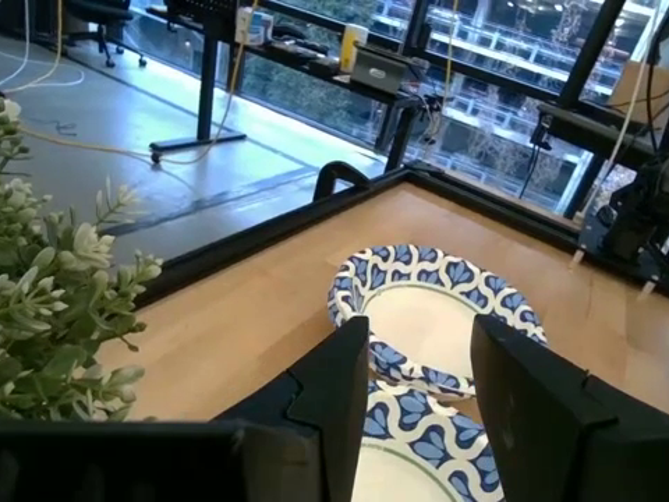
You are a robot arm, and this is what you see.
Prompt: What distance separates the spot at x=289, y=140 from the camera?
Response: 3.5 meters.

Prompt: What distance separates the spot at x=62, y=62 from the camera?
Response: 3.9 meters.

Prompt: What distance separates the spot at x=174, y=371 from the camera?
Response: 0.3 meters.

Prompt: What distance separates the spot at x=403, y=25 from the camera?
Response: 3.1 meters.

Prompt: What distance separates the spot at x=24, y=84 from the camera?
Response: 3.3 meters.

